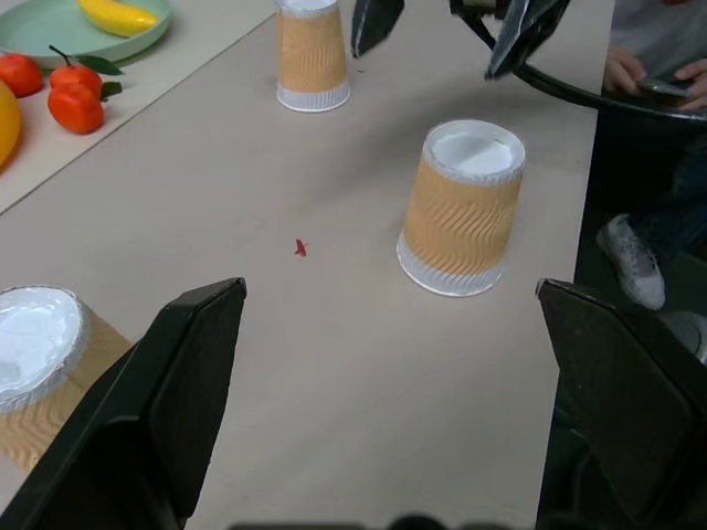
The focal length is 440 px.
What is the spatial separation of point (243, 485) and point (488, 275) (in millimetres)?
176

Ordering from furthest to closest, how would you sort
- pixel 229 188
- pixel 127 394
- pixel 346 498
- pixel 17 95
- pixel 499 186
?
1. pixel 17 95
2. pixel 229 188
3. pixel 499 186
4. pixel 346 498
5. pixel 127 394

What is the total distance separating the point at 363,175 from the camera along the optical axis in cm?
33.7

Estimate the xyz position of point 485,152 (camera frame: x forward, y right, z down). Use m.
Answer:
(0.224, 0.068, -0.059)

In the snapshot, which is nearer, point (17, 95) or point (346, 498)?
point (346, 498)

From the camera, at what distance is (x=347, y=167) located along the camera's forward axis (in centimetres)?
34.3

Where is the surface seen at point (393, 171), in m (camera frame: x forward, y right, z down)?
(0.339, 0.031, -0.075)

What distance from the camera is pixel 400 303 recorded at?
0.260 m

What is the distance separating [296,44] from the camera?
1.183 feet

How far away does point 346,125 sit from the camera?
14.98 inches

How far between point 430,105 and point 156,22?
1.041ft

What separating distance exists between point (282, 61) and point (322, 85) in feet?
0.131

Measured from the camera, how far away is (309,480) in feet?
0.641

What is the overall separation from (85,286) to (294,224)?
0.455ft

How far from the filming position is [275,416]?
0.216 m

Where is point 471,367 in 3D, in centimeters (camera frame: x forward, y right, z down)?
(23.2, 6.3, 5.3)

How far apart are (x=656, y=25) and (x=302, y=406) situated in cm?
107.0

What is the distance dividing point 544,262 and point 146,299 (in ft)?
0.820

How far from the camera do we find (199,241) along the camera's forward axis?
29.6cm

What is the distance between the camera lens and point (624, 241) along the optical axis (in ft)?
3.972

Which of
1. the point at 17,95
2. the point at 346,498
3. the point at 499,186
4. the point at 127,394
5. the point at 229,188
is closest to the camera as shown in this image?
the point at 127,394

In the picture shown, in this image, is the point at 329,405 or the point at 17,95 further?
the point at 17,95

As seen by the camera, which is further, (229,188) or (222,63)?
(222,63)
